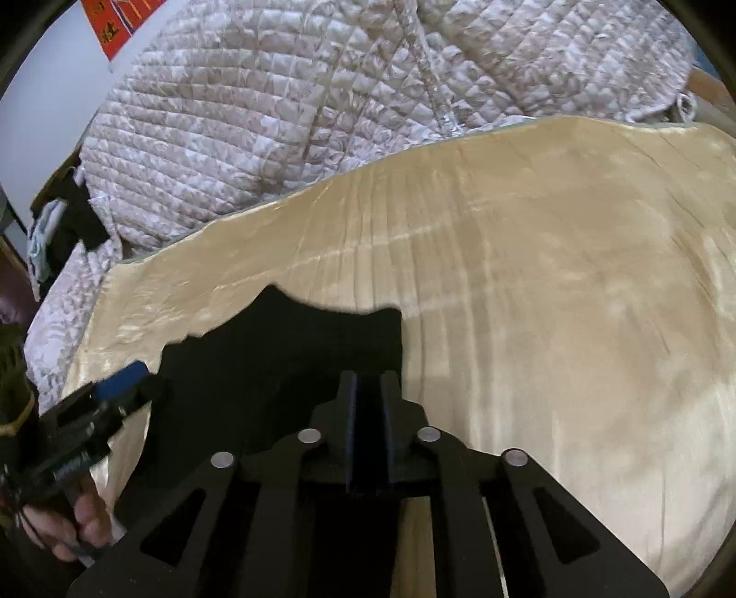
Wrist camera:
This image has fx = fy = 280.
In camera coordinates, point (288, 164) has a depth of 0.39 m.
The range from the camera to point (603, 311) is 0.12 m.
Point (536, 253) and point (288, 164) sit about 0.38 m from each other.
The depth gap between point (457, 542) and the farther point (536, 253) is 0.12 m.
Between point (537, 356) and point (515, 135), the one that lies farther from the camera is point (515, 135).
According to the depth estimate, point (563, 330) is 0.12 m from the camera.
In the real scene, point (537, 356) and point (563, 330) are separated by 0.02 m, point to point.
